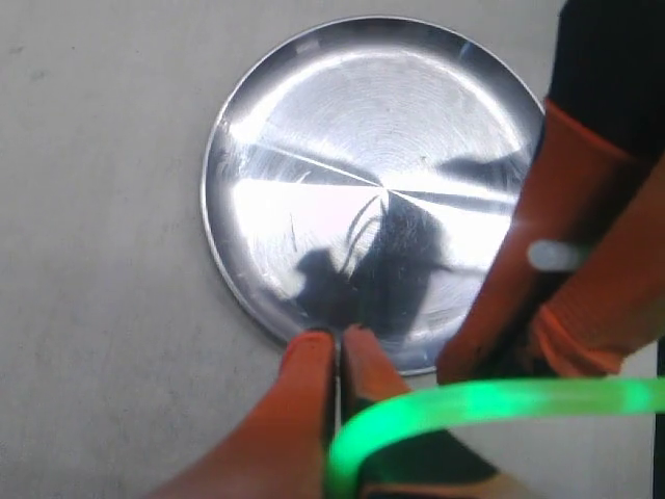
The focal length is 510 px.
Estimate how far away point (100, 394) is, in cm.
33.8
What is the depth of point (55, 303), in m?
0.347
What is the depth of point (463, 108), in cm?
39.1
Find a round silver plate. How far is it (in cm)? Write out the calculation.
Pixel: (370, 150)
Edge pixels: (310, 327), (412, 21)
Apparent span = sqrt((412 - 310)**2 + (327 - 21)**2) = 323 px
Real span ~ 23.8 cm
Distance = focal length * real span / apparent span = 510 * 23.8 / 323 = 37.6 cm
